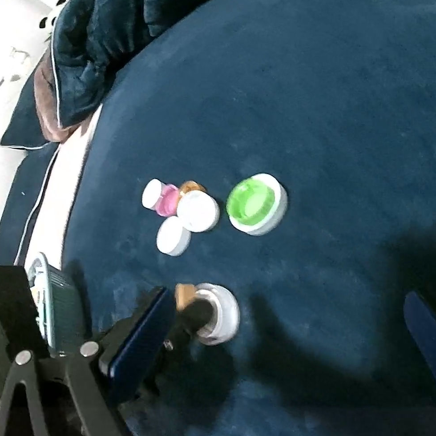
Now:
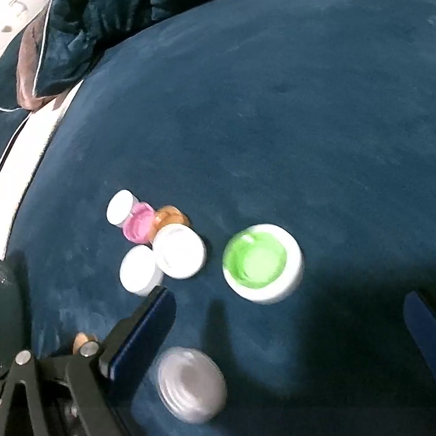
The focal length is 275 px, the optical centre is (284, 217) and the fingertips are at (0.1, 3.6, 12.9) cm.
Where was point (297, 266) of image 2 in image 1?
[279, 198]
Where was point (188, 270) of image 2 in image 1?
[206, 224]
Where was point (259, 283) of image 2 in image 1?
[255, 219]
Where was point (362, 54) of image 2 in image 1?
[327, 22]
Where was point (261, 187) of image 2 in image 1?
[256, 150]
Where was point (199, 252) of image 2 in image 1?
[213, 210]
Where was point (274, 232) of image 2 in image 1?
[263, 178]
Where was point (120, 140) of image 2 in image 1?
[145, 144]
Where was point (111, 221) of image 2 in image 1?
[146, 206]
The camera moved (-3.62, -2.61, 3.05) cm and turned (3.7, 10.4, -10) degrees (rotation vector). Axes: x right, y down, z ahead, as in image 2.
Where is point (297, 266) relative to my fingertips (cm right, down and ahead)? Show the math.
In image 1: (279, 198)
Lens distortion: small
Without the rotation = (279, 198) rotated by (-3.7, -10.4, 10) degrees = (231, 211)
Parallax in x = 231 − 297 = -66 px
Pixels from centre = 231 − 284 = -53 px
Depth = (focal length × move right − pixels from centre × move ahead) / parallax = (275 × (-3.62) − (-53) × 3.05) / (-66) = (-995.5 − (-161.65)) / (-66) = -833.85 / (-66) = 12.6 cm
Right of the camera = (x − centre x) × depth / focal length = (297 − 284) × 12.6 / 275 = 0.6 cm
Down from the camera = (y − centre y) × depth / focal length = (266 − 217) × 12.6 / 275 = 2.2 cm
Offset = (right, down, depth) − fingertips = (0.6, 2.2, 12.6) − (0.1, 3.6, 12.9) = (0.5, -1.4, -0.3) cm
Between the fingers? maybe
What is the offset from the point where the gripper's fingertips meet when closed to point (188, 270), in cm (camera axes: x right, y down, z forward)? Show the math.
In image 1: (206, 224)
Lens distortion: too large to triangulate
Depth ≈ 15.1 cm
Right of the camera ≈ -5.6 cm
Down from the camera ≈ 3.1 cm
Offset = (right, down, depth) − fingertips = (-5.6, 3.1, 15.1) − (0.1, 3.6, 12.9) = (-5.7, -0.5, 2.2) cm
Between the fingers? no
